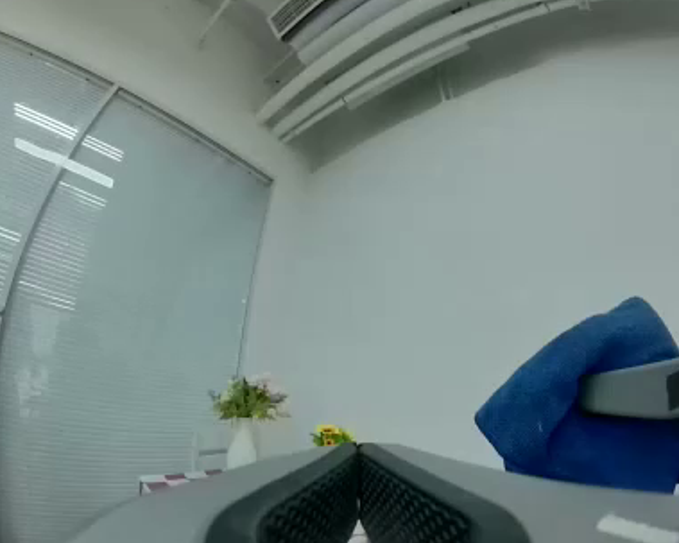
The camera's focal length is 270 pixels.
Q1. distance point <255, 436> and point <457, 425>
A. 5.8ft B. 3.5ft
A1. B

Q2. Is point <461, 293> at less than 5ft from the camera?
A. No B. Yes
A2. B

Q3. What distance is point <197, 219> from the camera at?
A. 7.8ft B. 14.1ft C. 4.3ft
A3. C

